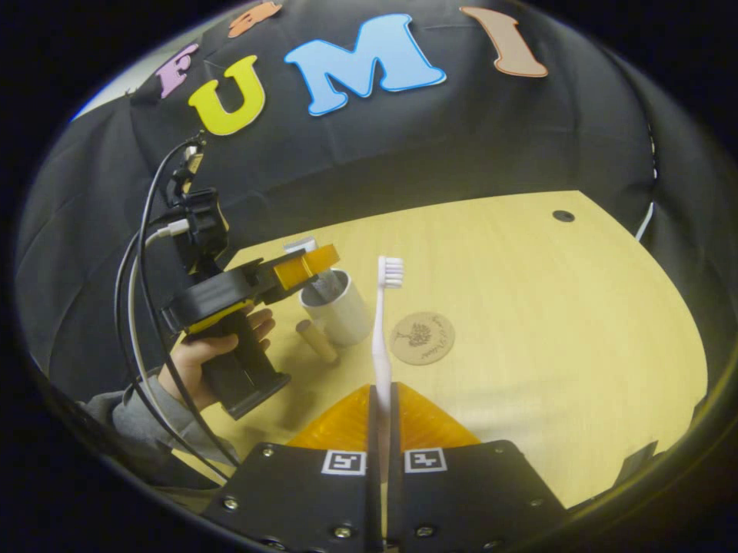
Input: How far from the camera would you say the white toothbrush @ x=382, y=367 is? Roughly is fine. Reply in plain English.
Output: Relative to the camera, the white toothbrush @ x=382, y=367 sits at a depth of 140 mm.
Input: What is the depth value of the desktop @ x=543, y=308? Roughly is fine. Reply in plain English.
Output: Looking through the camera, the desktop @ x=543, y=308 is about 292 mm away.
Input: Estimate the camera's range to pixel x=368, y=296. Roughly is fine. Reply in plain English.
Output: The distance from the camera to pixel x=368, y=296 comes out to 433 mm.
